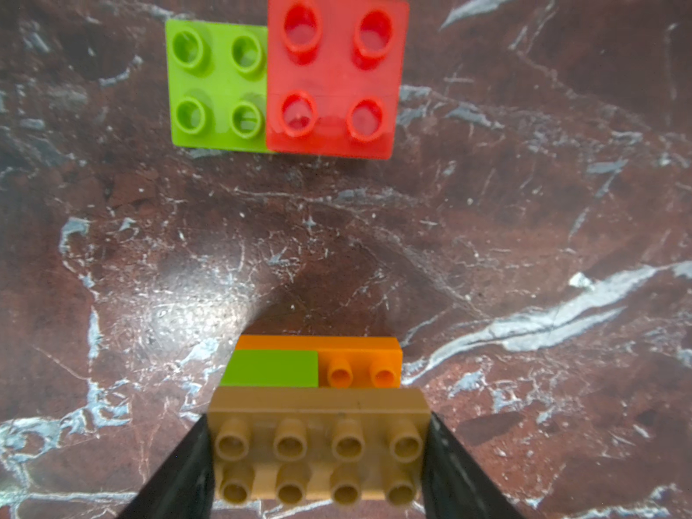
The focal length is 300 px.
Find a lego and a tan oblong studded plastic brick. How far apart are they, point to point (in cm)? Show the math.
Lego: at (336, 42), depth ≈ 6.8 cm
Tan oblong studded plastic brick: at (336, 444), depth ≈ 8.1 cm
Difference across the image ≈ 9.4 cm
Depth difference = 8.1 - 6.8 = 1.3 cm
Distance = √(difference across the image² + depth difference²) = √(9.4² + 1.3²) = 9.5 cm
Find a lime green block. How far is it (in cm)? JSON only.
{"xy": [216, 53], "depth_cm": 8.5}
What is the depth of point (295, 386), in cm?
9.0
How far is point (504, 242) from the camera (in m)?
0.110
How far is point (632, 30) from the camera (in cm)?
9.2
